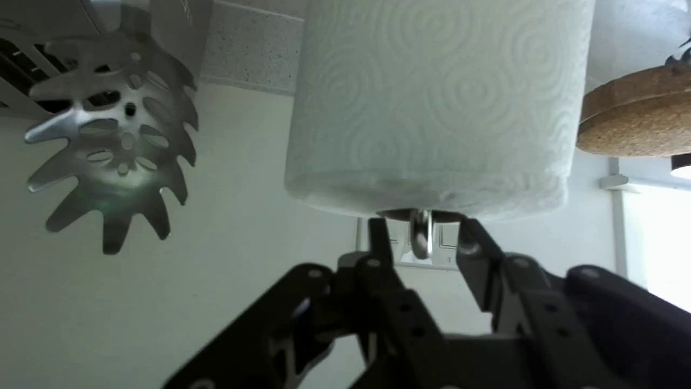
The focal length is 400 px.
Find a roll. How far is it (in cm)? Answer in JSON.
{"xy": [442, 80], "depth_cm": 13.5}
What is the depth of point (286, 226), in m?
0.489
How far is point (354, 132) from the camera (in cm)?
14.2
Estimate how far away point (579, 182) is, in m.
0.621
